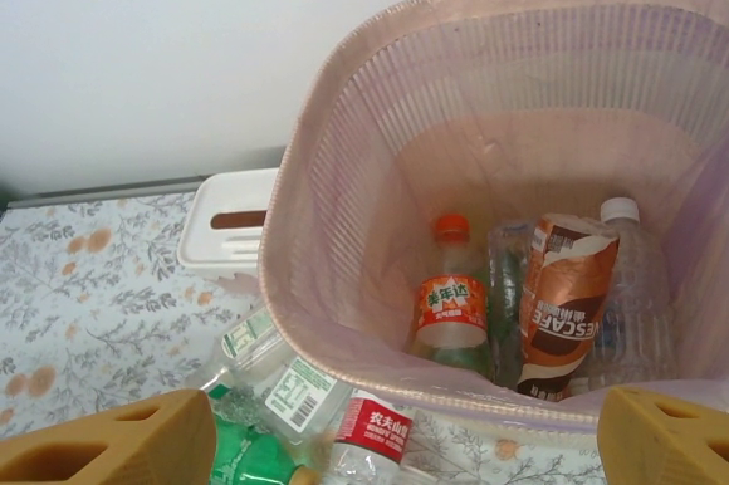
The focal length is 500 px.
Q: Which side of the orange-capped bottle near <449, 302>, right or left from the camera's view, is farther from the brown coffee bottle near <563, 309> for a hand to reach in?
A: left
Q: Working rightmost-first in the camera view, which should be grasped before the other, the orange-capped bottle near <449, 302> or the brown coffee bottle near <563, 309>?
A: the brown coffee bottle
